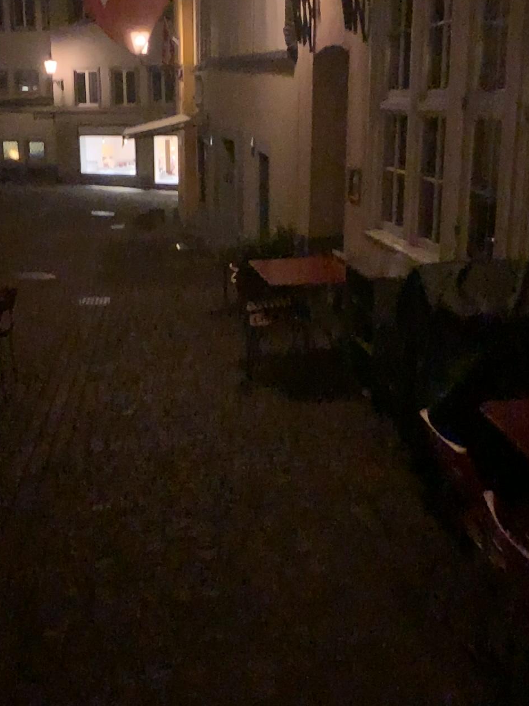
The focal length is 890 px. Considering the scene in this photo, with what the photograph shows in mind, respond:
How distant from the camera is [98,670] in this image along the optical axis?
280 cm

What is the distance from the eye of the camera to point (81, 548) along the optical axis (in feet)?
12.0

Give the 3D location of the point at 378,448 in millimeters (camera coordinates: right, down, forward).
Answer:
(608, 508, 4869)

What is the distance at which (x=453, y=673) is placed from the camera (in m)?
2.77

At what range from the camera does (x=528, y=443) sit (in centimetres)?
264

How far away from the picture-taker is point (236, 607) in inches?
125

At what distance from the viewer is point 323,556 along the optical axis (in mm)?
3562

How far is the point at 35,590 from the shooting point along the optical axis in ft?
10.9

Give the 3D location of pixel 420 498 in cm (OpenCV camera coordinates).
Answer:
(70, 66, 414)

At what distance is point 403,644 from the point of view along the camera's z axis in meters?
2.93

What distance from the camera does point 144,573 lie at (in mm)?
3427
